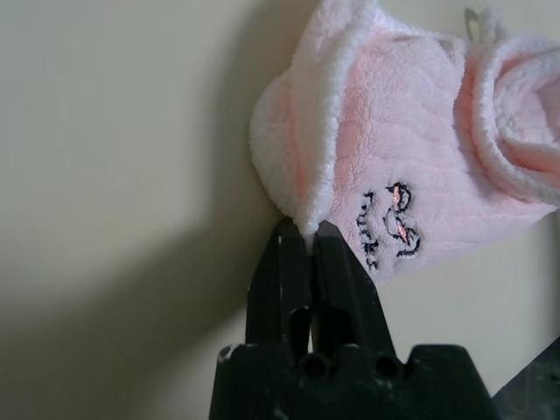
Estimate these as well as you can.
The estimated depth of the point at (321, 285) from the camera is 90 millimetres.
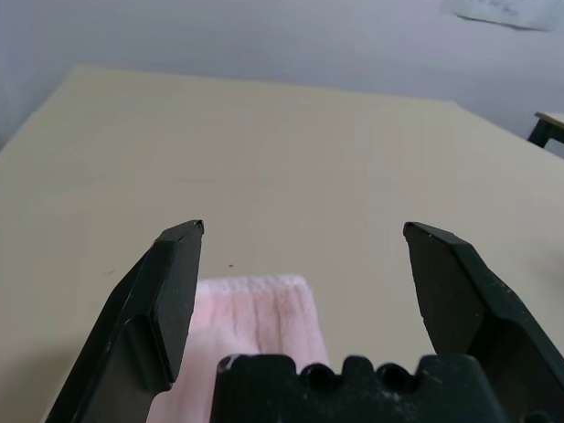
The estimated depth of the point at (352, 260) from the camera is 406 millimetres.
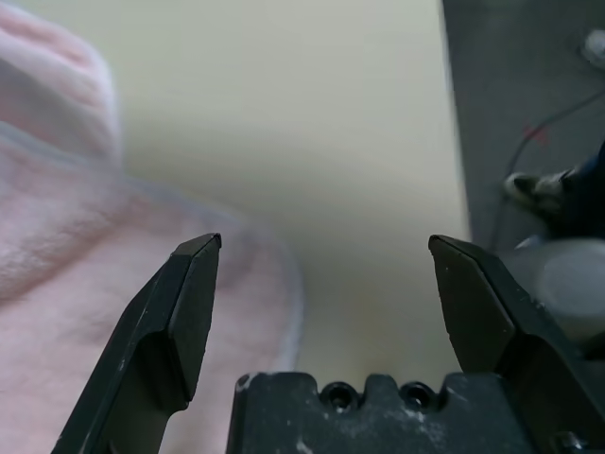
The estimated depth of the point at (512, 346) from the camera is 78 millimetres.
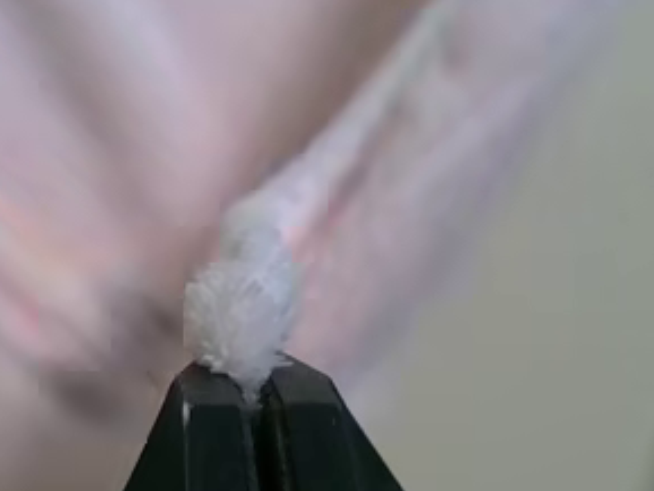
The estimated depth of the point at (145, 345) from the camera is 174 millimetres.
